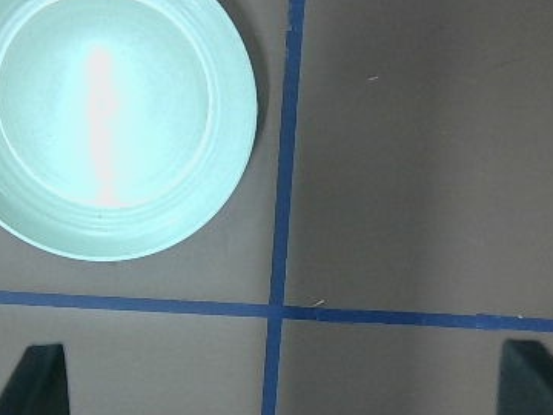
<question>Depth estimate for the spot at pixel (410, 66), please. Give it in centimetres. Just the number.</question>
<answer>44.9</answer>
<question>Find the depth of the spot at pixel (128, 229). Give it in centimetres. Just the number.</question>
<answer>46.4</answer>
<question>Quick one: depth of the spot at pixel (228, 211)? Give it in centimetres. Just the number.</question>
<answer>47.6</answer>
